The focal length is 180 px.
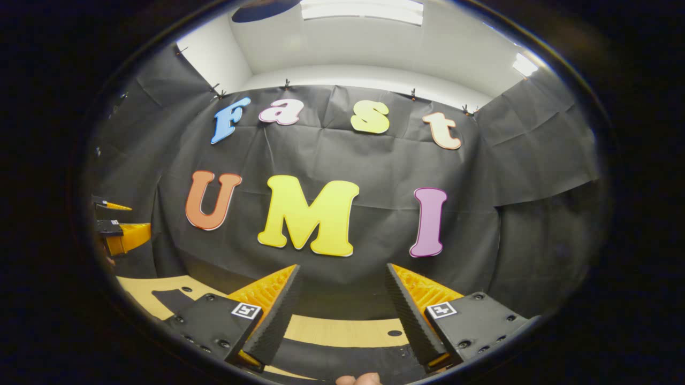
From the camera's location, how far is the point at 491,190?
1.020 m

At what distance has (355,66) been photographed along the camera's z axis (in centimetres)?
182.4

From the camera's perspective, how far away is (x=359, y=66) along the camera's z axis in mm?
1825
